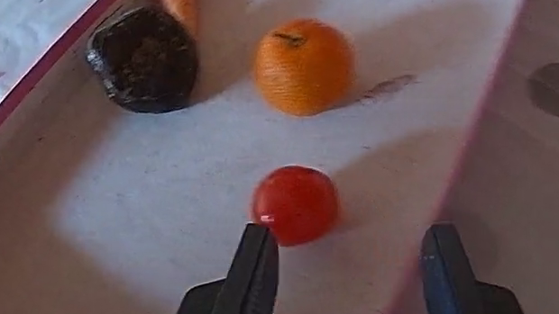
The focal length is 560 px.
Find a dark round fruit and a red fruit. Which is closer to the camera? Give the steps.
Dark round fruit: pixel (142, 54), depth ≈ 22.5 cm
Red fruit: pixel (293, 201), depth ≈ 17.5 cm
Compare the depths: 17.5 < 22.5
Closer to the camera: red fruit
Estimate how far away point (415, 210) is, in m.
0.195
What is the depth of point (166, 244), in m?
0.195
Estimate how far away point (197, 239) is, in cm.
19.6
